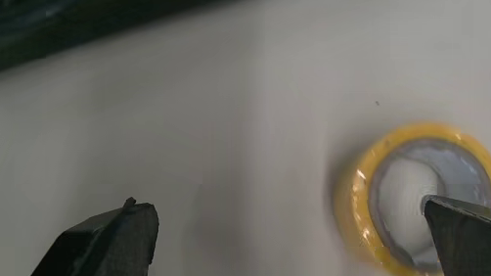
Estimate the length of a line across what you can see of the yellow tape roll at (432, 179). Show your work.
True size: about 5.1 cm
Endpoints: (369, 262), (467, 135)
Size in the image = sqrt((467 - 369)^2 + (262 - 135)^2) = 160 px
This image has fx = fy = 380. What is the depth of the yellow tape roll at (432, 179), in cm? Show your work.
Distance from the camera = focal length * true size / size in the image = 380 * 5.1 / 160 = 12.1 cm
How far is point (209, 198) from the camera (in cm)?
12.4
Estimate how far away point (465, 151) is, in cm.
12.1
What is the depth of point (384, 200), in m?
0.127
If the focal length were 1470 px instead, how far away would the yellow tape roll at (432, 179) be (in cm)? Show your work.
Distance from the camera = focal length * true size / size in the image = 1470 * 5.1 / 160 = 46.9 cm
